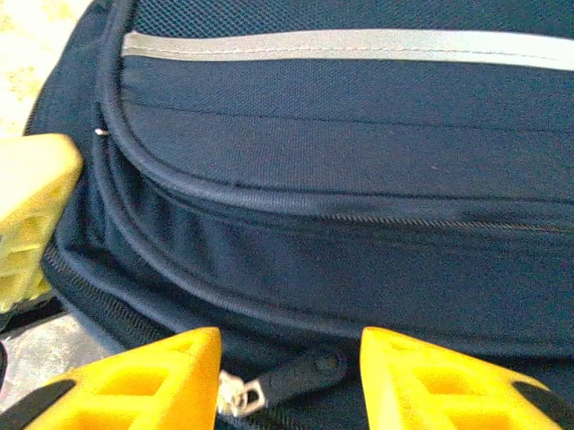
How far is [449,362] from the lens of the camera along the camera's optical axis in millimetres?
71

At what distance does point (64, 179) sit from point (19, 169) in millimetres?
13

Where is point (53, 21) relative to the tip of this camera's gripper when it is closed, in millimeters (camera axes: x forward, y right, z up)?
(479, -391, 350)

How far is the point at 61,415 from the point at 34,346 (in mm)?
475

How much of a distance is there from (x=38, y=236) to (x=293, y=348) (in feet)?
0.327

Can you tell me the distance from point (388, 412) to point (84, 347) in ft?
1.324

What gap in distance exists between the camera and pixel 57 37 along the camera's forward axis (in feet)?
1.905

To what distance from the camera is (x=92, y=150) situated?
133 millimetres

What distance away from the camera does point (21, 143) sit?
118mm

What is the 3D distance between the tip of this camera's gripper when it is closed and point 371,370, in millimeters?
22

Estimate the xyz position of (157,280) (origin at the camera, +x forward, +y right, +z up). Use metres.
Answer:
(0.132, -0.050, -0.026)

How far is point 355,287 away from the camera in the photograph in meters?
0.125

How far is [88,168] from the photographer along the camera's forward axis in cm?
13.2

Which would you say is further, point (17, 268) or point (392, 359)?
point (17, 268)

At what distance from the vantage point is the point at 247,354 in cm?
12.5

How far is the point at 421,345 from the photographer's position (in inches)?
3.07

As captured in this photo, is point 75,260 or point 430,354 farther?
point 75,260

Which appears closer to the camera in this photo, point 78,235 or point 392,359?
point 392,359

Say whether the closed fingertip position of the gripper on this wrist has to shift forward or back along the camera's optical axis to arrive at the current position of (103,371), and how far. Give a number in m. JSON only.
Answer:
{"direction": "back", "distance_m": 0.026}

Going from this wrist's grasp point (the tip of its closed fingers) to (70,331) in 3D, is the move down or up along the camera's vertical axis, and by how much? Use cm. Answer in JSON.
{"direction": "down", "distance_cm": 10.0}

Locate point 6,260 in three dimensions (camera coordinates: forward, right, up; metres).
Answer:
(0.120, -0.098, -0.017)

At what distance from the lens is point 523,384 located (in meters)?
0.063

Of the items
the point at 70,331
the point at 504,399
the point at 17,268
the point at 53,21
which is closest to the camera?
the point at 504,399

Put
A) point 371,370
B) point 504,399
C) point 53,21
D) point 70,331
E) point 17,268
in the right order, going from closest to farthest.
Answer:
point 504,399 → point 371,370 → point 17,268 → point 70,331 → point 53,21

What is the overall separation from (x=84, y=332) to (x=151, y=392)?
0.378 m

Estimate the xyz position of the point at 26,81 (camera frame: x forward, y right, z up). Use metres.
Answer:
(0.551, -0.419, 0.208)
